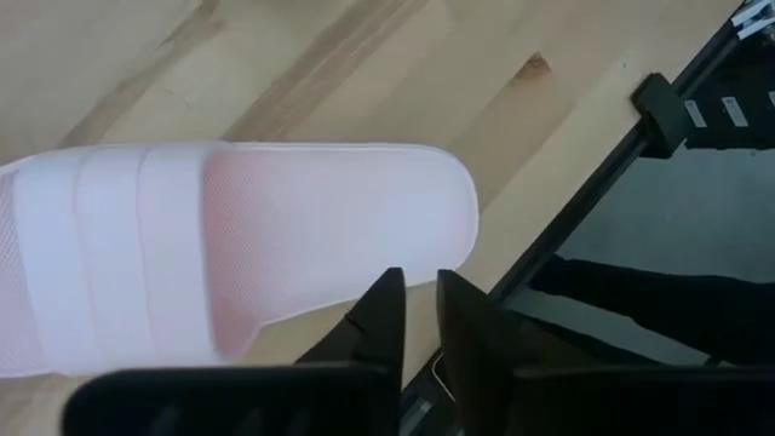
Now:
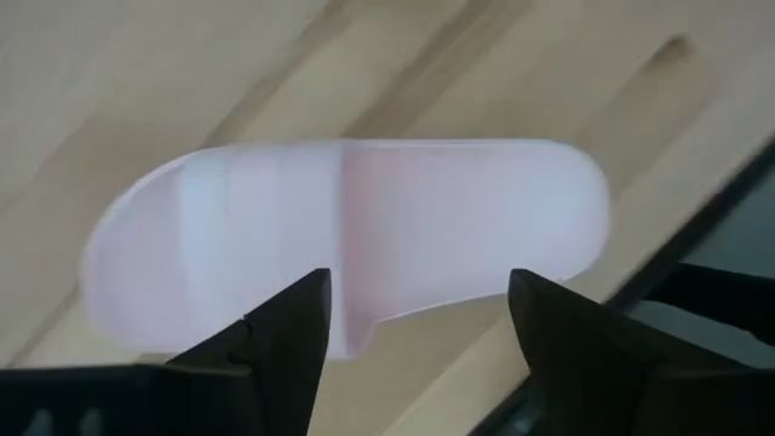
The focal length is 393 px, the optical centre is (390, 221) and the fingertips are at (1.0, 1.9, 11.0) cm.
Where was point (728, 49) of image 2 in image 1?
[577, 70]
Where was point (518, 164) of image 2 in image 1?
[396, 166]
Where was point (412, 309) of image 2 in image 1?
[300, 310]
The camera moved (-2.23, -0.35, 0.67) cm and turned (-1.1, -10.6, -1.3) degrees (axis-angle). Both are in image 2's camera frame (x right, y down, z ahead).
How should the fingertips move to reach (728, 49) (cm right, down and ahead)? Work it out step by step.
In image 1: (577, 70)
Lens distortion: small
Without the rotation = (577, 70) rotated by (1.1, 10.6, 1.3) degrees = (682, 48)
Disparity in x = 682 - 728 = -46 px
Pixels from centre = 682 - 390 = 292 px
Depth = (focal length * move right - pixels from centre * move ahead) / disparity = (393 * (-2.23) - 292 * 0.67) / (-46) = (-876.39 - 195.64) / (-46) = -1072.03 / (-46) = 23.3 cm
Right of the camera ≈ 20.3 cm
Down from the camera ≈ -10.4 cm
From the fingertips = (right, down, depth) - fingertips = (20.3, -10.4, 23.3) - (1.0, 1.9, 11.0) = (19.3, -12.3, 12.3) cm
Is that point where the fingertips would close? no
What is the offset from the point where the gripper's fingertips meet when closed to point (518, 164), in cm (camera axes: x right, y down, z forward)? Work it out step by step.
In image 1: (396, 166)
Lens distortion: small
Without the rotation = (396, 166) rotated by (1.1, 10.6, 1.3) degrees = (471, 158)
Disparity in x = 471 - 518 = -47 px
Pixels from centre = 471 - 390 = 81 px
Depth = (focal length * move right - pixels from centre * move ahead) / disparity = (393 * (-2.23) - 81 * 0.67) / (-47) = (-876.39 - 54.27) / (-47) = -930.66 / (-47) = 19.8 cm
Right of the camera = (x - centre x) * depth / focal length = (518 - 390) * 19.8 / 393 = 6.4 cm
Down from the camera = (y - centre y) * depth / focal length = (164 - 221) * 19.8 / 393 = -2.9 cm
From the fingertips = (right, down, depth) - fingertips = (6.4, -2.9, 19.8) - (1.0, 1.9, 11.0) = (5.4, -4.8, 8.8) cm
Is that point where the fingertips would close? no
